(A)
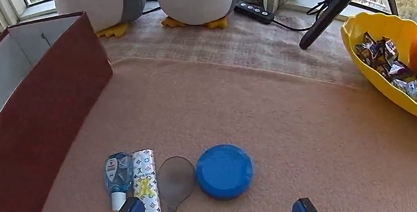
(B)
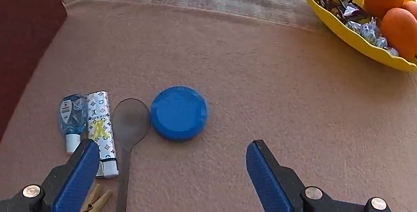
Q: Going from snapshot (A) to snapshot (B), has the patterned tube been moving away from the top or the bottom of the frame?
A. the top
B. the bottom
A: B.
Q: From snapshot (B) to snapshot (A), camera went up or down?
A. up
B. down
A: A.
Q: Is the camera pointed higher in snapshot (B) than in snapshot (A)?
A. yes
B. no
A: B.
